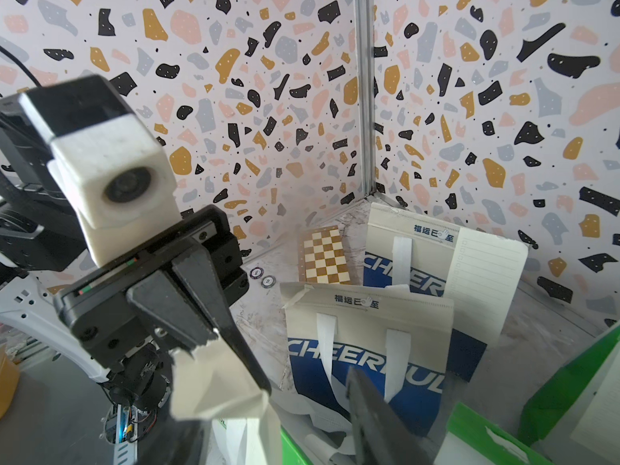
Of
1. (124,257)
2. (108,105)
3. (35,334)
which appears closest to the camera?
(108,105)

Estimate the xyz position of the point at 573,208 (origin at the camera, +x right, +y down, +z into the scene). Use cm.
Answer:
(44.0, -3.7, 50.2)

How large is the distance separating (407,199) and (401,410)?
0.591m

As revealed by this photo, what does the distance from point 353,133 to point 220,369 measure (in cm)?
82.4

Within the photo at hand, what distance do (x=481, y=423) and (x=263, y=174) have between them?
2.215 ft

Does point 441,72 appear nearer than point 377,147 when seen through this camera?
Yes

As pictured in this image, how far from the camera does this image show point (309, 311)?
1.142ft

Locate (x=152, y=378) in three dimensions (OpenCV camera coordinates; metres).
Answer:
(-0.308, 0.264, 0.492)

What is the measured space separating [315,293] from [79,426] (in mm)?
579

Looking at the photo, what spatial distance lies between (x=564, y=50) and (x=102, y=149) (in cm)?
59.8

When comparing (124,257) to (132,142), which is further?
(124,257)

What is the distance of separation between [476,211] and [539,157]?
0.170 m

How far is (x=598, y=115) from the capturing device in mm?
430

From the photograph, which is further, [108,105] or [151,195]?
[151,195]

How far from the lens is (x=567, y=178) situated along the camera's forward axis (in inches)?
19.33

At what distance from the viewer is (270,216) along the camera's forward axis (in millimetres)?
839

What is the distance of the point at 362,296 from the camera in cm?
32.2

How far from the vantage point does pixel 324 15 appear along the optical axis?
0.647 metres

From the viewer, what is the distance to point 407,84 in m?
0.673

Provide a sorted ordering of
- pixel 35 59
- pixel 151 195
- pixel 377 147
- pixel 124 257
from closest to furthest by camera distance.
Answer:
pixel 151 195 → pixel 124 257 → pixel 35 59 → pixel 377 147

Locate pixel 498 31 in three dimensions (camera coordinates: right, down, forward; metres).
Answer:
(0.311, -0.314, 0.483)

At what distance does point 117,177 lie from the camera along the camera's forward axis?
0.306 ft

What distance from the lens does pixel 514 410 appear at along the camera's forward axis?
446 mm
